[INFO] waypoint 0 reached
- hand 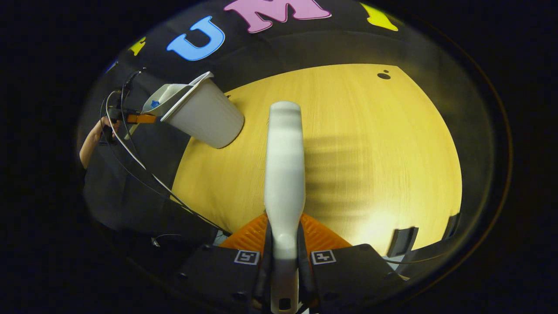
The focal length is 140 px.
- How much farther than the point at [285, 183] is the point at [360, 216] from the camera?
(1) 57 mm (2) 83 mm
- 2
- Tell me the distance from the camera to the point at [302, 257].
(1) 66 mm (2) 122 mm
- 1
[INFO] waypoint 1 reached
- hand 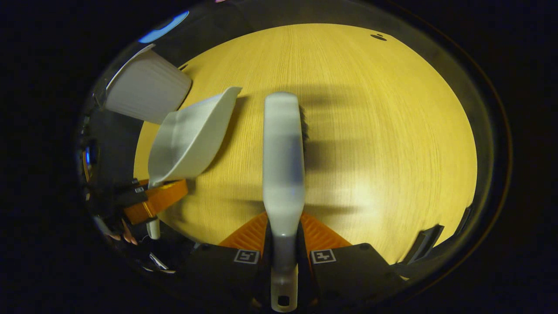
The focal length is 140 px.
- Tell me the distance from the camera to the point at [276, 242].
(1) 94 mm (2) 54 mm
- 1
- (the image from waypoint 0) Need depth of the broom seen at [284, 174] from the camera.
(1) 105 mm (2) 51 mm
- 1
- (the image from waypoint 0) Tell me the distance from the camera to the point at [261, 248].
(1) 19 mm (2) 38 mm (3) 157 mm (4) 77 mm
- 4
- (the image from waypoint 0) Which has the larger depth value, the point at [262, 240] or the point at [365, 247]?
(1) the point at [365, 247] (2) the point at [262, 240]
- 2
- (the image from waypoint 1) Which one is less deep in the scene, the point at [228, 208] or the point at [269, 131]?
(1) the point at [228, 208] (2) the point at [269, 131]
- 2
